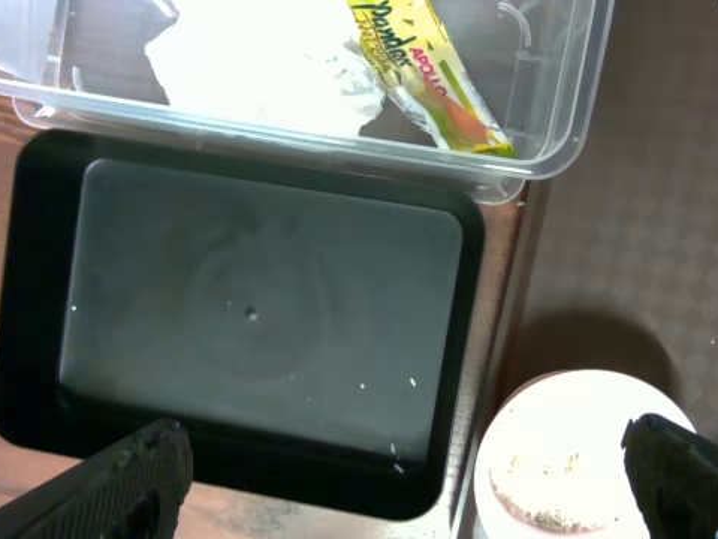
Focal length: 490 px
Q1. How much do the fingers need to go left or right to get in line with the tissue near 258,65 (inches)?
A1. 3.2 left

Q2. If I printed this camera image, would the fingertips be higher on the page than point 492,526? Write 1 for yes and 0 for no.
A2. 1

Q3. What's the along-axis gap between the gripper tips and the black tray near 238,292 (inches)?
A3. 7.9

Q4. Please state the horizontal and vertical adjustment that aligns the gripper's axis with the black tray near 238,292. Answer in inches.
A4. 4.1 left; 3.0 down

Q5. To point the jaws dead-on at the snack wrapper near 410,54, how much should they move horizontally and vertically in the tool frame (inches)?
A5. 0.2 right; 2.4 up

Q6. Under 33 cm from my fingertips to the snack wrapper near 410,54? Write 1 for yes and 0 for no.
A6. 1

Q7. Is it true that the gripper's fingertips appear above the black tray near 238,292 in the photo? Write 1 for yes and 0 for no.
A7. 0

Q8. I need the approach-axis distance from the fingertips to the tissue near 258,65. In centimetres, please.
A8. 22.4

